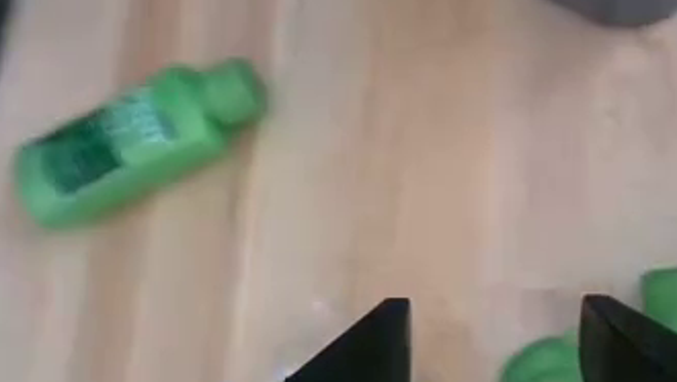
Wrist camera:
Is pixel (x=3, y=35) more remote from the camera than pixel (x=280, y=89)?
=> yes
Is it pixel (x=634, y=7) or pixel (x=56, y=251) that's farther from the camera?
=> Pixel (x=56, y=251) is further.
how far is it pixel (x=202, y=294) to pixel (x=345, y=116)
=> Roughly 85 mm in a straight line.
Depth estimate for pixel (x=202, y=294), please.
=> Around 258 mm.
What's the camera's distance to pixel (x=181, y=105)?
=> Looks like 254 mm.
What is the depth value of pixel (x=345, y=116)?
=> The camera is 254 mm from pixel (x=345, y=116).
